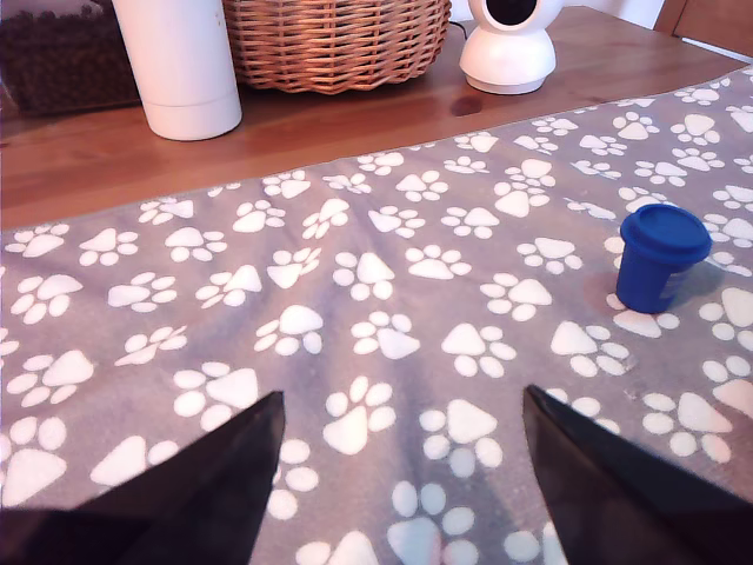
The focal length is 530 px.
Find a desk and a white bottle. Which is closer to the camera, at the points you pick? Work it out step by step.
Desk: at (353, 130), depth ≈ 41.6 cm
White bottle: at (179, 65), depth ≈ 36.3 cm
Compare the depths: 36.3 < 41.6
Answer: white bottle
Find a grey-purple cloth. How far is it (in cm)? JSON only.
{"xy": [388, 294], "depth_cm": 26.7}
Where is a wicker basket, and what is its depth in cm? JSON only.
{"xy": [341, 41], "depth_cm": 42.3}
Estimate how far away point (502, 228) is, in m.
0.309
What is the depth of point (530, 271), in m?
0.279
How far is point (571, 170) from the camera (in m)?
0.354
